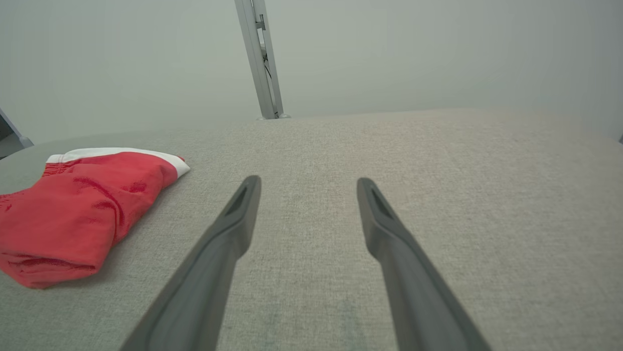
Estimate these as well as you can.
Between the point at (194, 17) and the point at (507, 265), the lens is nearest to the point at (507, 265).
